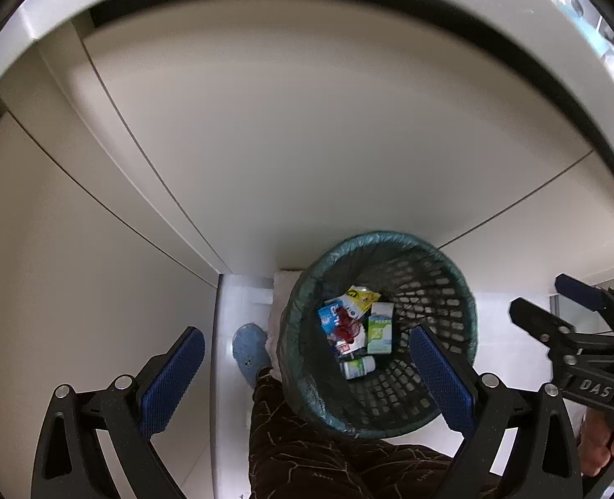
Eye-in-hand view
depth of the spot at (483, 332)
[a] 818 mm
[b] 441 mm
[a]
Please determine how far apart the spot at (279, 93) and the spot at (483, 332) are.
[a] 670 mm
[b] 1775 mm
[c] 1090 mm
[c]
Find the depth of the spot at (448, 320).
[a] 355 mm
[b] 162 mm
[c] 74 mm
[a]
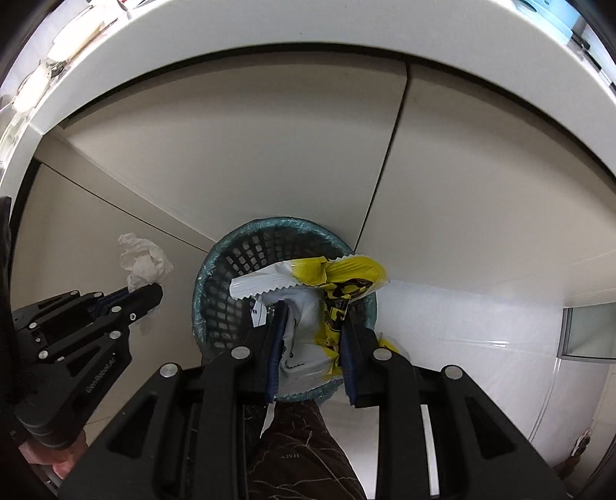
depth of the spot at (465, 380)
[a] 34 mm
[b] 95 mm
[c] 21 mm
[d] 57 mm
[d]
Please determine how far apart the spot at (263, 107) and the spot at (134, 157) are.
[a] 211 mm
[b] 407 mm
[a]
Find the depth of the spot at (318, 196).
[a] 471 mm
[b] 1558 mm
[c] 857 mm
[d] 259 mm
[d]
